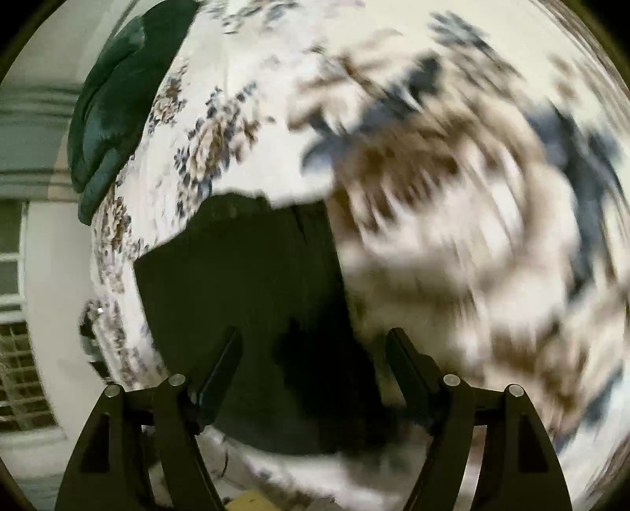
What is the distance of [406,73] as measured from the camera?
149mm

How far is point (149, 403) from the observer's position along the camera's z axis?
5.7 centimetres

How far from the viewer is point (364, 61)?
16.7 centimetres
